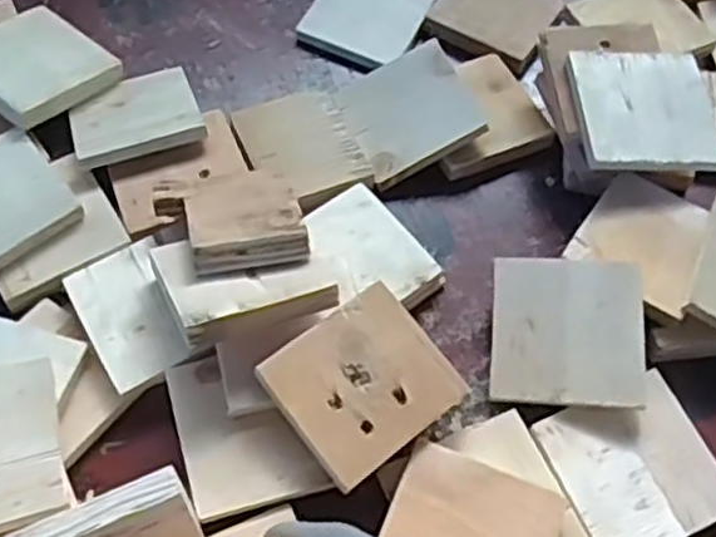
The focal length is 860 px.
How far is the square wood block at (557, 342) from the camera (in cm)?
52.2
